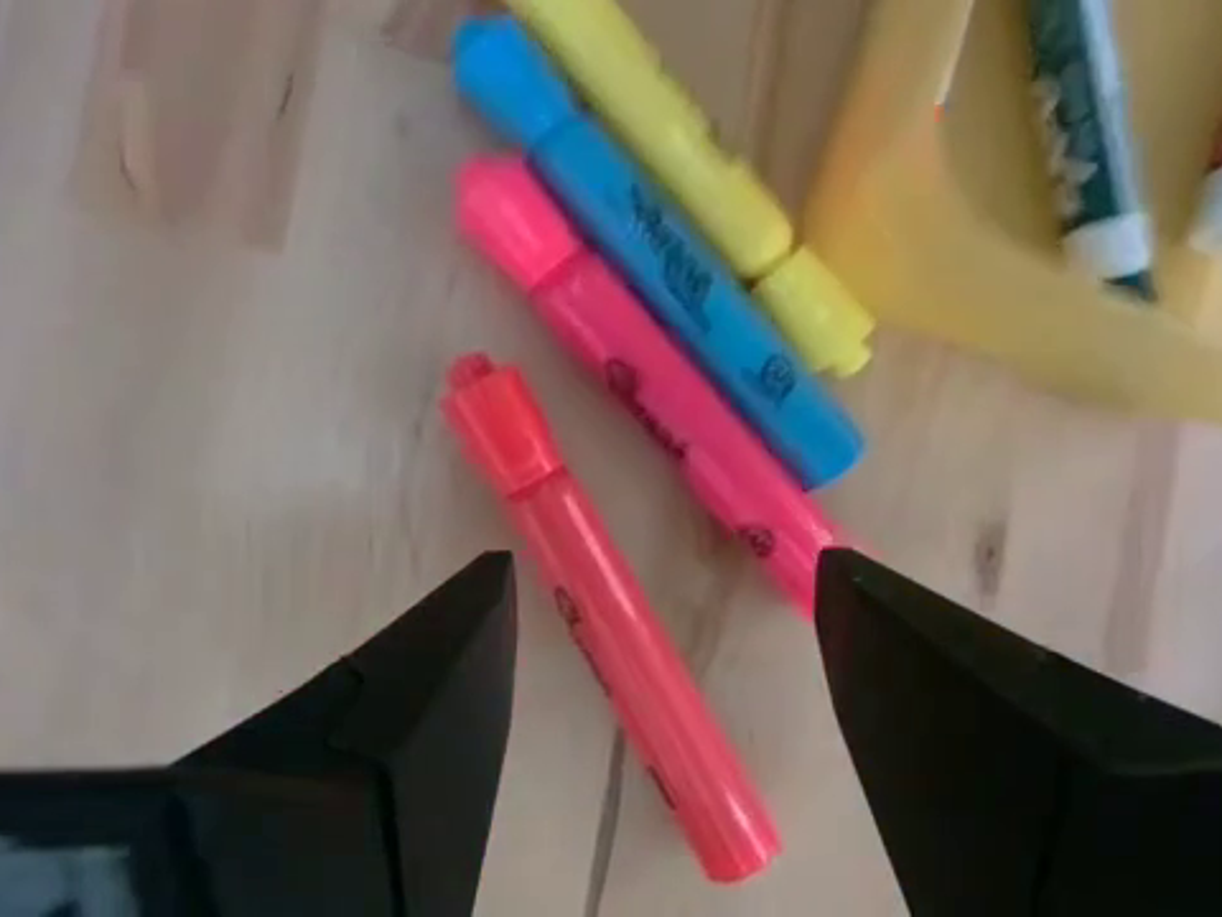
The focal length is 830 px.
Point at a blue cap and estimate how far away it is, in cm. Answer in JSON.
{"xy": [510, 80], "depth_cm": 16.6}
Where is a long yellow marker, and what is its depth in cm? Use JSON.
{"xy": [627, 100], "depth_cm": 17.0}
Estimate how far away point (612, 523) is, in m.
0.185
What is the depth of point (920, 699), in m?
0.080
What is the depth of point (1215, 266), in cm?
21.1
